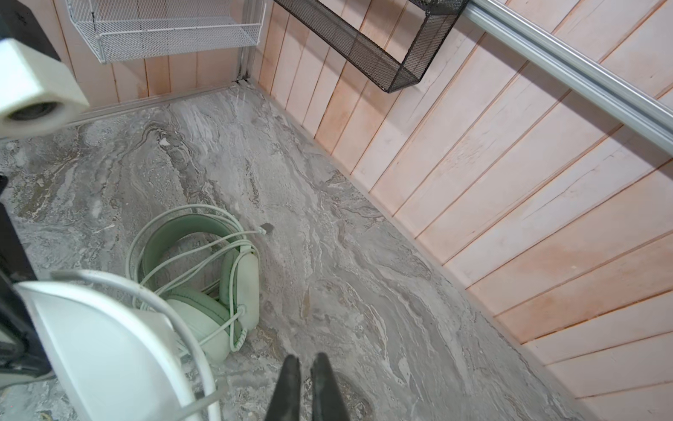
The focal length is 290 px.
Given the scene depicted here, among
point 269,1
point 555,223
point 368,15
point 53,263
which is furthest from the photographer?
point 269,1

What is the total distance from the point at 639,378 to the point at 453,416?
0.326 metres

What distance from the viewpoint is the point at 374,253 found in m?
0.593

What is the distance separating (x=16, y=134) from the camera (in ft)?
0.343

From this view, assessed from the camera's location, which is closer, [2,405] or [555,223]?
[2,405]

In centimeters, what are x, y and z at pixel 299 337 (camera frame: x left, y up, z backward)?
(6.0, -18.2, -44.1)

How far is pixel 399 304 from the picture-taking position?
21.52 inches

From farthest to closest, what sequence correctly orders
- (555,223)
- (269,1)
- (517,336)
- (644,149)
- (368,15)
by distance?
(269,1) → (517,336) → (368,15) → (555,223) → (644,149)

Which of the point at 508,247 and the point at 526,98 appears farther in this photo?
the point at 508,247

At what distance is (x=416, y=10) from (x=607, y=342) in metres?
0.623

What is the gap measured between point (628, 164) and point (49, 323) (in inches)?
24.63

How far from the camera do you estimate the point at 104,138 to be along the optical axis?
0.496m

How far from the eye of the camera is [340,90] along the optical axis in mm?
664

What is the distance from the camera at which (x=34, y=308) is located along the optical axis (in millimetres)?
107

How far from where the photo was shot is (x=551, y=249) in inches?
21.26

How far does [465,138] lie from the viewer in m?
0.551

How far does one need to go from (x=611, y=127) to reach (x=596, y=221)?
0.134m

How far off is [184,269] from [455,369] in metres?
0.478

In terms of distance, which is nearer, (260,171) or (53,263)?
(53,263)

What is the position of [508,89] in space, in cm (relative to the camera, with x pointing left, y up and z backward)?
(-26.9, 18.0, -48.6)

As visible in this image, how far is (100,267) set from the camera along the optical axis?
1.240 feet

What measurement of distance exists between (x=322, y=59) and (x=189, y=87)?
0.367m

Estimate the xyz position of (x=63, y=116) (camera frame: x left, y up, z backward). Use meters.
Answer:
(0.124, 0.040, -0.115)
